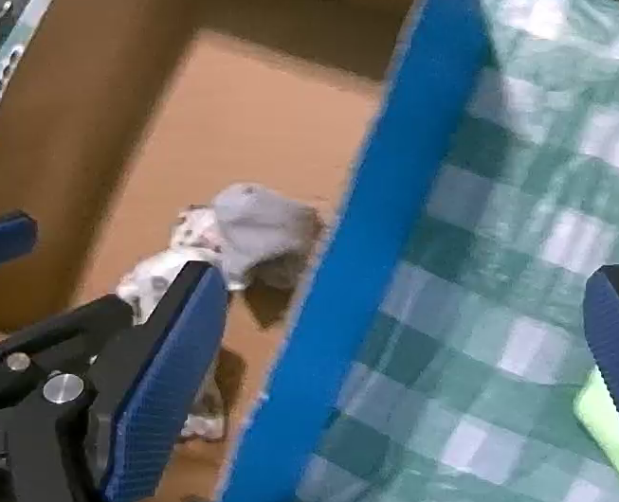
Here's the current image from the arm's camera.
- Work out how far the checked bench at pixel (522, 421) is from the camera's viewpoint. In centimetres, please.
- About 27.5 centimetres from the camera.
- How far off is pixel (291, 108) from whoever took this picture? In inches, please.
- Somewhere near 13.8 inches.
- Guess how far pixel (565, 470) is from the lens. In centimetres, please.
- Looks like 26.2 centimetres.
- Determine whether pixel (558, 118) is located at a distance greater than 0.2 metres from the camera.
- Yes
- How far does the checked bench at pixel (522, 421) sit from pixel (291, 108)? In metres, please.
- That's roughly 0.223 metres.
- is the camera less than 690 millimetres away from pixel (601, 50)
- Yes
